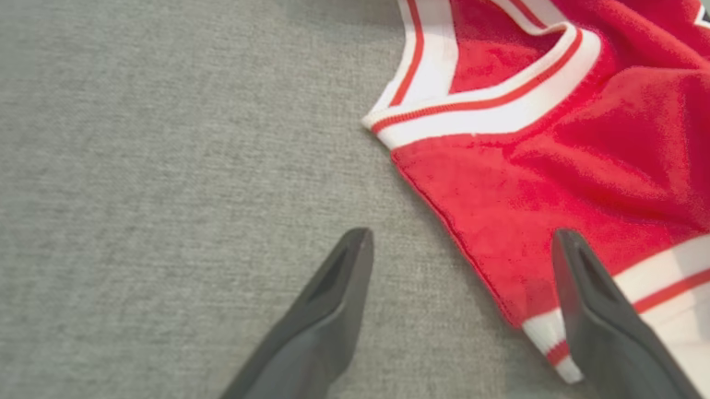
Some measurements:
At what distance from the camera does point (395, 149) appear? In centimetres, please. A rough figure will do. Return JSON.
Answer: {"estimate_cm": 14}
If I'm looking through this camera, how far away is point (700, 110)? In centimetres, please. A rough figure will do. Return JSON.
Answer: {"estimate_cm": 12}
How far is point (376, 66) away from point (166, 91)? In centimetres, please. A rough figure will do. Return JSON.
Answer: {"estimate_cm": 7}
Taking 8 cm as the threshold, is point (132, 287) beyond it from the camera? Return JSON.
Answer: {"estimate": true}
